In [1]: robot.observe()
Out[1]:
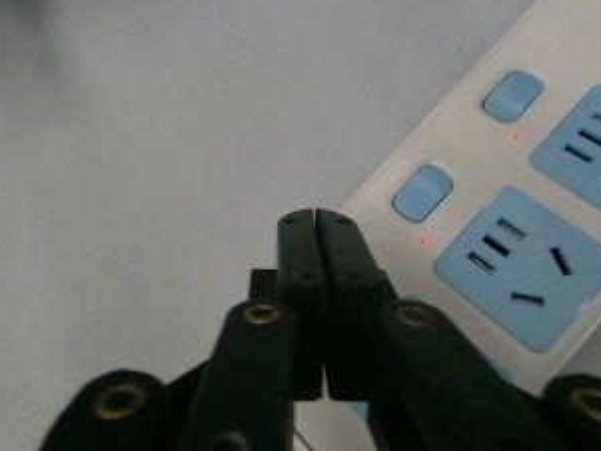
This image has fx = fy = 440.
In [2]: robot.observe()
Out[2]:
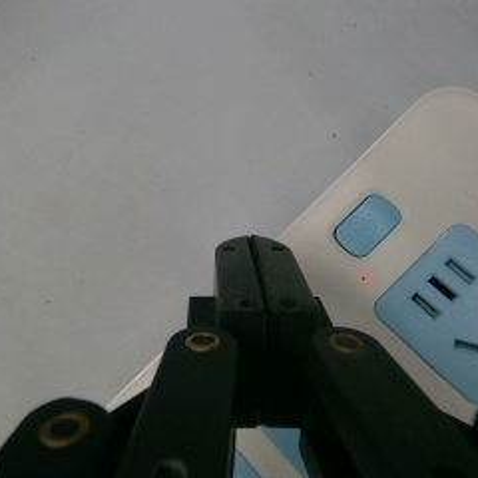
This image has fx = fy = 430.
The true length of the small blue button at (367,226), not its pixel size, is 0.02 metres.
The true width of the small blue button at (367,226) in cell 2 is 0.01 metres.
